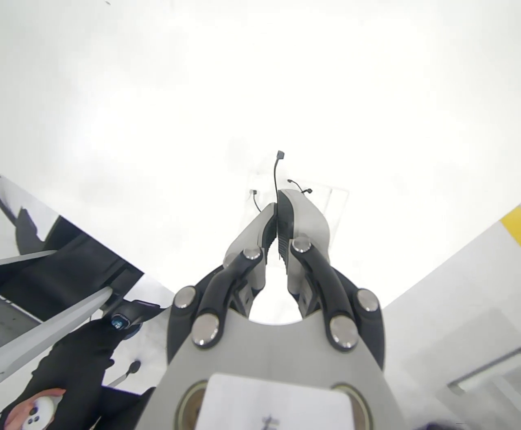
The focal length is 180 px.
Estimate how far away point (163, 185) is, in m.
0.210
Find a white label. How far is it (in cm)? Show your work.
Location: (234, 402)
Opposite edges: (203, 401), (350, 401)
Span in the image = 350 - 203 = 147 px
True span ≈ 3.5 cm
Distance from the camera = focal length × true span / span in the image = 180 × 3.5 / 147 = 4.3 cm
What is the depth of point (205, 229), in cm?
22.3
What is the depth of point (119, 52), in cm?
17.8
